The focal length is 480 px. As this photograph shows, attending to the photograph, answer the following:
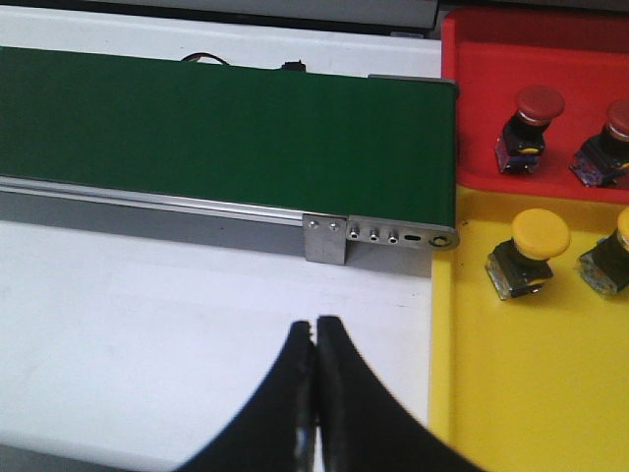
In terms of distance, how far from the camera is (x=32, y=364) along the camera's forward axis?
367mm

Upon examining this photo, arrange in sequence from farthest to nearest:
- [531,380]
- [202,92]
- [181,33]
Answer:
[181,33] > [202,92] > [531,380]

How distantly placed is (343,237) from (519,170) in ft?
0.624

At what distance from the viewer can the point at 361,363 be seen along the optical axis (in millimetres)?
90

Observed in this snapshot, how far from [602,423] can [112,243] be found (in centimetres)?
40.0

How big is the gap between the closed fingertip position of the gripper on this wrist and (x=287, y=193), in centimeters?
25.1

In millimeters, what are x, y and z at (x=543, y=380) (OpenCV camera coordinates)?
(164, 110, 347)

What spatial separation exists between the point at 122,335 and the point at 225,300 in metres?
0.082

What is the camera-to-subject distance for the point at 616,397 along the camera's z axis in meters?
0.338

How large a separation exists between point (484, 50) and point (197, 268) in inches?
15.49

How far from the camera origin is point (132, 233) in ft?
1.408

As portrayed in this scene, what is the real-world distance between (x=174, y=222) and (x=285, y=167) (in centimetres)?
12.6

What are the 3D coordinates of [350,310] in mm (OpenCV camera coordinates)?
(31, 68, 383)

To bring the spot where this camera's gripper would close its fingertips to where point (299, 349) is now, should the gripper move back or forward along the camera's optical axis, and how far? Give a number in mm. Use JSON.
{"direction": "back", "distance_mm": 21}

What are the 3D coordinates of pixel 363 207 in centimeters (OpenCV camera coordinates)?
(3.8, -1.2, 35.1)

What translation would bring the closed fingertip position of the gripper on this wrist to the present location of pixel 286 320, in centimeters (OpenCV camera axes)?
(-2.3, 4.3, 26.3)

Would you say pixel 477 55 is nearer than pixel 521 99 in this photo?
No

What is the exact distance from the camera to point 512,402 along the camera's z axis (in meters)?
0.339

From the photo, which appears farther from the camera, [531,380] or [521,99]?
[521,99]

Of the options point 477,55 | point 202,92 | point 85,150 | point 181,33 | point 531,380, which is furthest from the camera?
point 181,33

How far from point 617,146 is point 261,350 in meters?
0.327

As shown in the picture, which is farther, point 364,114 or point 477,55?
point 477,55

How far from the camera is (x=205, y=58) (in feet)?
1.824

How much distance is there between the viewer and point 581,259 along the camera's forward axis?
384 mm

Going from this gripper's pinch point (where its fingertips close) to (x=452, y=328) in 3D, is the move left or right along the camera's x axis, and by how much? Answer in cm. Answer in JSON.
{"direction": "right", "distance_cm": 9.9}

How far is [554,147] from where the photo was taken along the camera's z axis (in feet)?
1.524

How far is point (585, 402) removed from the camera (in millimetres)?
337
